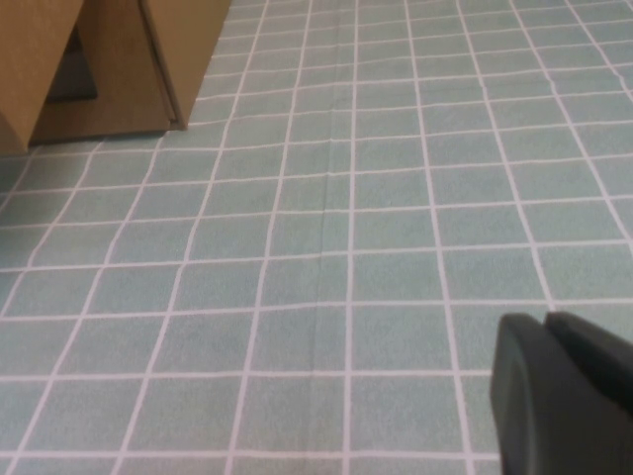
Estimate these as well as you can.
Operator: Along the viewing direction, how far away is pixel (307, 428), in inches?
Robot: 10.1 inches.
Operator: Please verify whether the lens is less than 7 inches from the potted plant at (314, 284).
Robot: I can't answer that: there isn't a potted plant in the photo.
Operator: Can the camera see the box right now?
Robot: Yes.
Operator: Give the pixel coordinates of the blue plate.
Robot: I don't see the blue plate anywhere in the frame.
